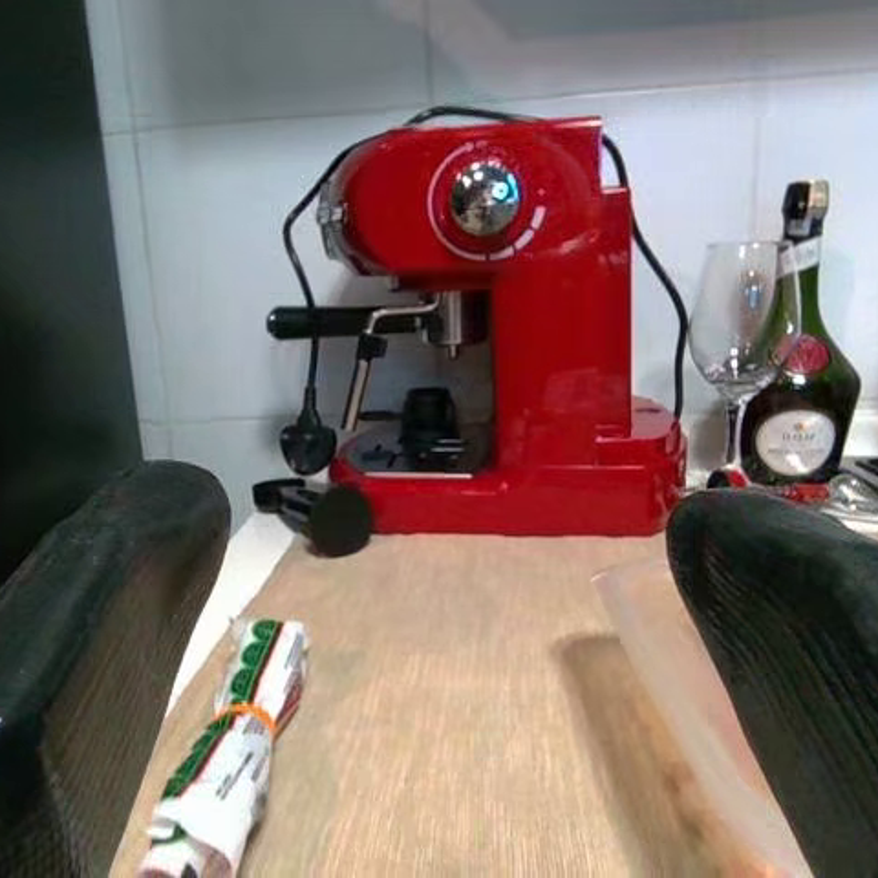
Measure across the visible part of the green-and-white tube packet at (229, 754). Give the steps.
Physical size ≈ 2.8 cm
Edges: (195, 740), (269, 772)
Apparent size = √((269 − 195)² + (772 − 740)²) = 81 px
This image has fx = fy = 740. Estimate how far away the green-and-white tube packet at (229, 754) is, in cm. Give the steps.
Depth = focal length × physical size / apparent size = 740 × 2.8 / 81 = 25.6 cm
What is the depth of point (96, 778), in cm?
6.6
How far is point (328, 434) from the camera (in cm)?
60.2
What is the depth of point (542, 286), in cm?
49.2
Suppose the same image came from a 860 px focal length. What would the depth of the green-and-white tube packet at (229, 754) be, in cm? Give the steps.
Depth = focal length × physical size / apparent size = 860 × 2.8 / 81 = 29.7 cm
